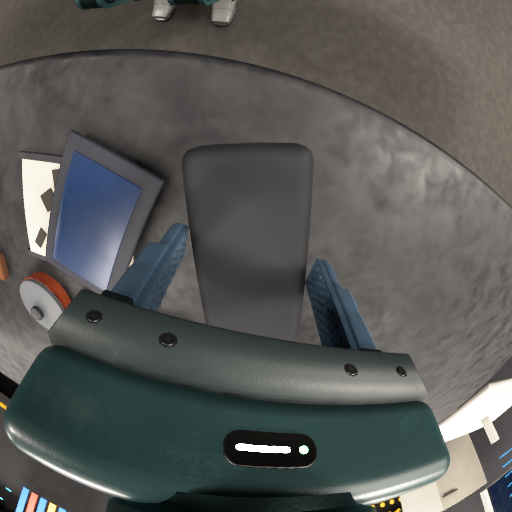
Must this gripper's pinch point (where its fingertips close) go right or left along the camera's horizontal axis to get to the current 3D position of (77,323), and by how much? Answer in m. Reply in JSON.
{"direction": "left", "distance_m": 0.041}

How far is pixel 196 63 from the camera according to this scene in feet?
0.69

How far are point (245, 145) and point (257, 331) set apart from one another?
4.80 inches

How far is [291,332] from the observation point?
172mm

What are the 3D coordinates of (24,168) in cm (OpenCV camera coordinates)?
(-34.6, -13.1, 24.2)

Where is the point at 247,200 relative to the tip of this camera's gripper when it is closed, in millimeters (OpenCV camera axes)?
(-1, -28, -27)

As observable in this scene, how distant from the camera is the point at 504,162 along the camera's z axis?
0.88 metres

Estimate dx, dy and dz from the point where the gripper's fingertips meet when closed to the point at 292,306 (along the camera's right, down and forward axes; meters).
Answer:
(0.027, 0.033, 0.007)

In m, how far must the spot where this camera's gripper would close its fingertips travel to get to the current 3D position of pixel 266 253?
0.01

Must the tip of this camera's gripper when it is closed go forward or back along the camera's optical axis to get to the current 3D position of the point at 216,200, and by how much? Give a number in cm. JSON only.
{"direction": "back", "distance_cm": 2.7}

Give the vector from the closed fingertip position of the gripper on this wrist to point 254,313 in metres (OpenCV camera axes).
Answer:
(0.002, 0.038, 0.010)

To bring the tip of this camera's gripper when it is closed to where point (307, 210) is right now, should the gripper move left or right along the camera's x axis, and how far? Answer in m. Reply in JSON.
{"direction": "right", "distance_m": 0.031}

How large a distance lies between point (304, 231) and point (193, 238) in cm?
6.2

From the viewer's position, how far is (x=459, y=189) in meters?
0.27

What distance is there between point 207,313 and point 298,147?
119 millimetres

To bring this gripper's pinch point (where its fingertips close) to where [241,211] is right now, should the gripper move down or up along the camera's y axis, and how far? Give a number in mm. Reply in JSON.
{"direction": "up", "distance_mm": 23}

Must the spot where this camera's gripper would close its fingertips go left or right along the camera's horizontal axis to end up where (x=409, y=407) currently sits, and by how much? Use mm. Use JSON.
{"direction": "right", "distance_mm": 47}

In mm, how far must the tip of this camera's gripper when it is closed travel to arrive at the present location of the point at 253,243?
17

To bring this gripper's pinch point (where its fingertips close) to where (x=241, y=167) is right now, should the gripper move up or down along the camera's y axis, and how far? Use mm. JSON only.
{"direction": "up", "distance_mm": 43}

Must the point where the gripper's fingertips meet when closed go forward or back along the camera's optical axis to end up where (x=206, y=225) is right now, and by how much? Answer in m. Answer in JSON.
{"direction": "back", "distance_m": 0.020}
